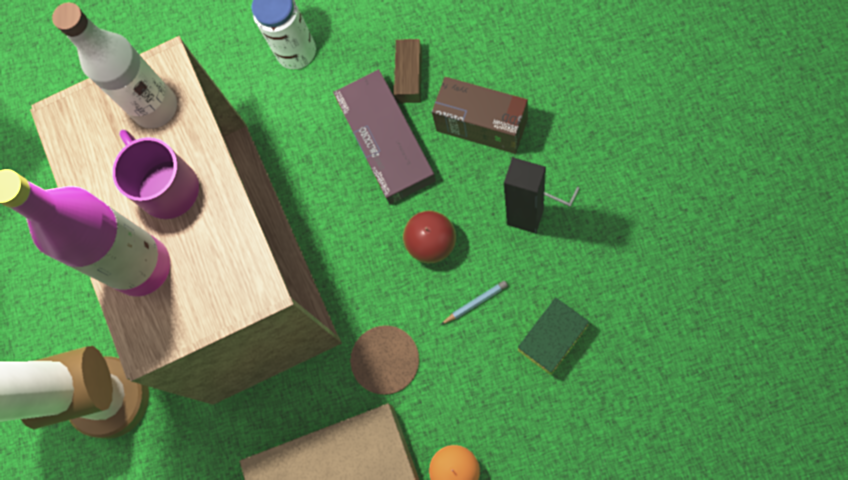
Question: What is the Euclidean distance between the sponge at (553, 336) and the box at (384, 136)?
A) 0.39 metres B) 0.64 metres
Answer: A)

Question: From the camera, how far is the jar at (285, 32)?
A) 0.63 metres B) 1.37 metres C) 0.13 metres D) 0.29 metres
Answer: B)

Question: From where the camera sits, does the bottle at (117, 69) lie nearer than the spot at pixel (356, 63)?
A) No B) Yes
Answer: B)

Question: Give me the depth of the spot at pixel (541, 324).
A) 1.30 metres B) 2.27 metres
Answer: A)

Question: Which has the lower depth value, the spot at pixel (157, 269) or the spot at pixel (404, 338)?
A) the spot at pixel (404, 338) B) the spot at pixel (157, 269)
Answer: B)

Question: Tell me the distance from the camera to the sponge at (553, 336).
A) 2.10 metres B) 1.30 metres C) 3.40 metres
Answer: B)

Question: In the actual world, the spot at pixel (99, 457) is how far from the bottle at (117, 69)?
A) 0.96 metres B) 0.41 metres C) 1.47 metres D) 0.62 metres
Answer: D)

Question: In this picture, how far from the camera is the box at (384, 136)?
A) 0.65 metres B) 1.40 metres
Answer: B)

